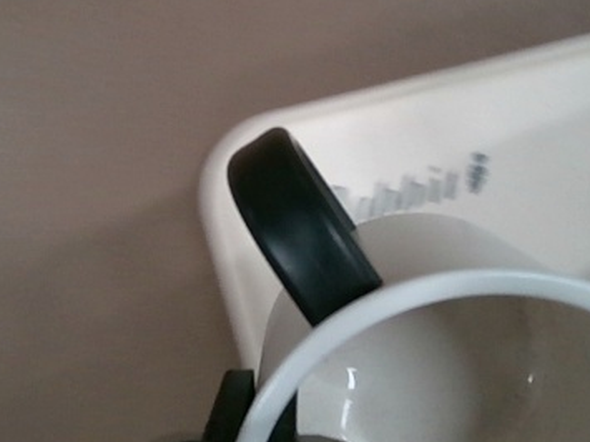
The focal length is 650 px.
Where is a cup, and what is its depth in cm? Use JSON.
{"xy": [516, 376], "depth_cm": 22.4}
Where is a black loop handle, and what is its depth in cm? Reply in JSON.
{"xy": [301, 230], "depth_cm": 11.8}
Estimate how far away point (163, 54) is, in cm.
25.6
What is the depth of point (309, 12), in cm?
25.6
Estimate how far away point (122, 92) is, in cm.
25.7
